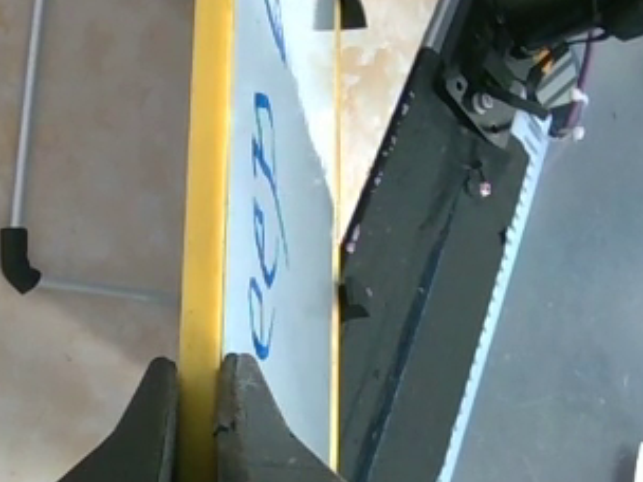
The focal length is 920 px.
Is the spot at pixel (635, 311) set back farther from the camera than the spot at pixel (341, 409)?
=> yes
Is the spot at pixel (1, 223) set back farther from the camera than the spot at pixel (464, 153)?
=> no
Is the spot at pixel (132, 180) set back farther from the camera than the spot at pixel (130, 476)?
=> yes
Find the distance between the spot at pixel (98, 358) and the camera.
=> 14.1 inches
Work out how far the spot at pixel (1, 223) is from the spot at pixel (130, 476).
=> 10.4 inches
